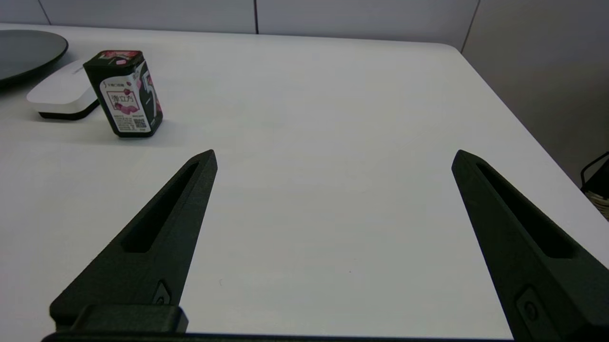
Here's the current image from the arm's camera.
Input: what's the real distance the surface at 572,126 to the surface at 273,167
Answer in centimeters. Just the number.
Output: 78.6
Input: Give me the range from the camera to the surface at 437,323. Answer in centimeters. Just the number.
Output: 22.8
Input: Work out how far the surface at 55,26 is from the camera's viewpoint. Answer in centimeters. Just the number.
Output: 63.3
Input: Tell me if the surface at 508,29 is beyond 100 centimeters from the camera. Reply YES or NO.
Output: NO
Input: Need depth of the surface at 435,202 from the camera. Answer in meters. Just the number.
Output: 0.307
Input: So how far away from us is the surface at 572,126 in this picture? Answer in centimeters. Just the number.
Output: 72.9
